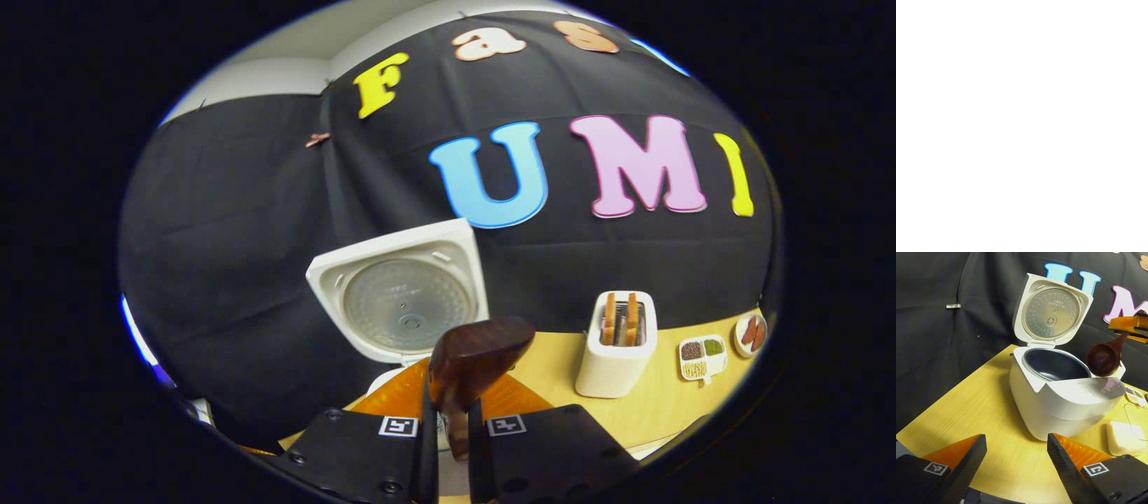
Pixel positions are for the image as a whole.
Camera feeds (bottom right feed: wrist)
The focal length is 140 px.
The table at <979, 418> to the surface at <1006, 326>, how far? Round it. 66 cm
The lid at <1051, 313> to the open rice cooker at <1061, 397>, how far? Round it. 32 cm
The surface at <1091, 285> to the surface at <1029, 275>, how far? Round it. 58 cm
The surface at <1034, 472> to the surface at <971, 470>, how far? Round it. 22 cm
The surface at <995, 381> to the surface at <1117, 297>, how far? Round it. 86 cm
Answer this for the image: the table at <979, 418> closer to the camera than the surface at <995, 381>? Yes
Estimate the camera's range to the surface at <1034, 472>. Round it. 24 cm
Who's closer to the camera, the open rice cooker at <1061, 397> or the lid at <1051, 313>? The open rice cooker
